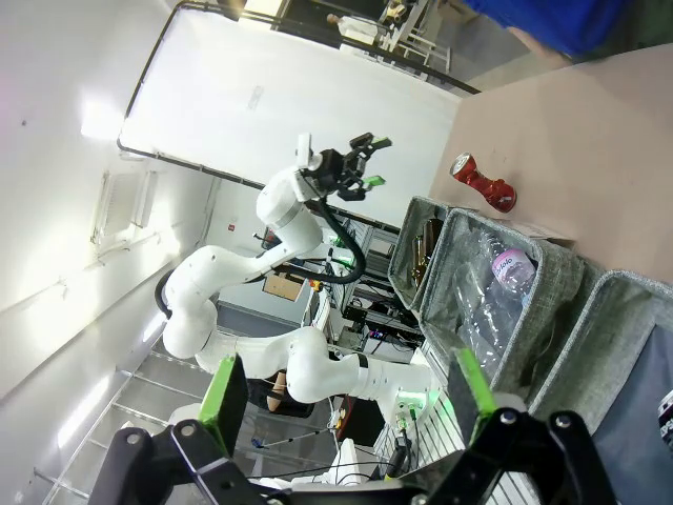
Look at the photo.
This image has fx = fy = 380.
Q: What's the z-distance of the point at (599,442) from the camera?
A: 0.297 meters
Q: 2.3 meters — is the point at (245,195) closer than that to the camera? Yes or no?
A: no
Q: If you measured straight from the point at (524,334) to the point at (245,195) with a ruler, what would you get?
A: 4.870 meters
Q: What's the depth to the point at (630,215)?
A: 0.358 meters
